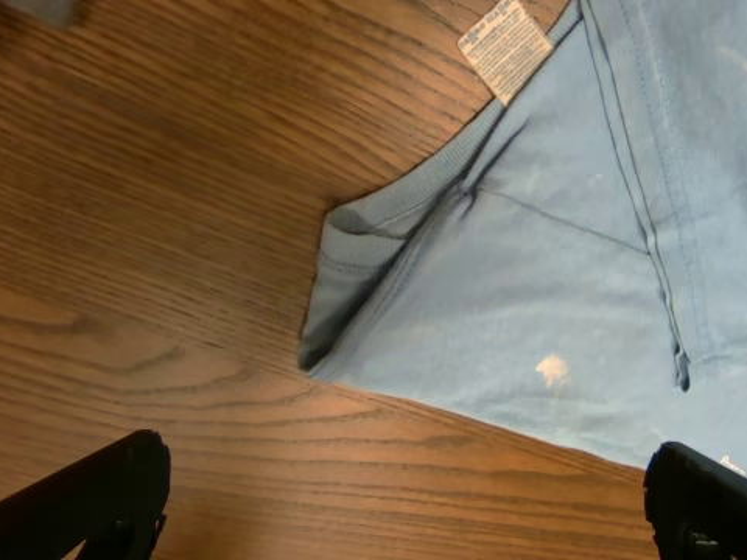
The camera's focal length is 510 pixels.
the cloth seen at (615, 285) left/right of gripper ... right
the cloth seen at (615, 285) forward offset from the jaw tips along the tool axis (cm) ... 12.8
